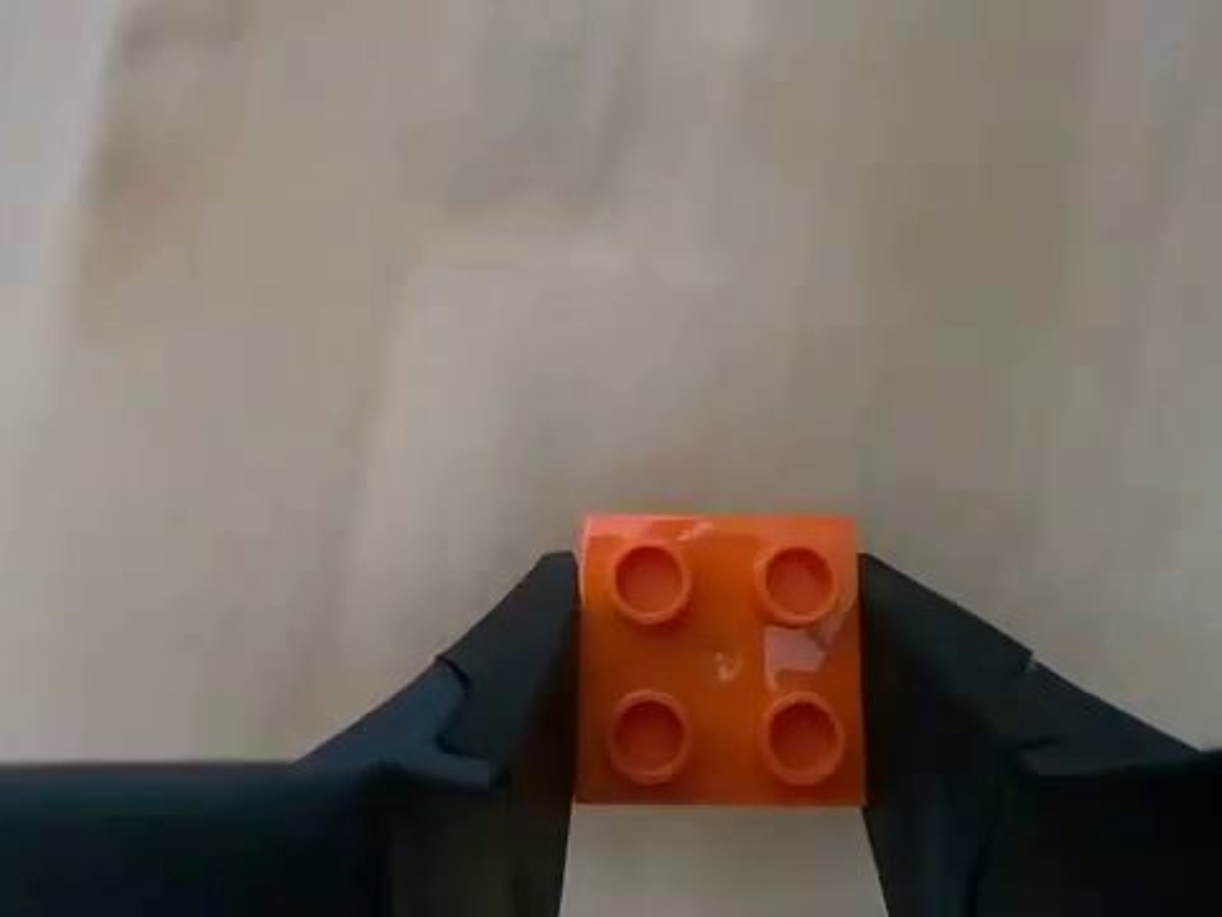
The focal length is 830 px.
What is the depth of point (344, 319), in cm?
11.4
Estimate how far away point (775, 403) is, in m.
0.11
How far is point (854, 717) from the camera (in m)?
0.09
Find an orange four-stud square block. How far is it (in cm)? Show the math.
Pixel: (719, 661)
Endpoints: (719, 515), (719, 803)
Apparent size = 803 - 515 = 288 px
Physical size: about 2.9 cm
Distance = focal length * physical size / apparent size = 830 * 2.9 / 288 = 8.4 cm
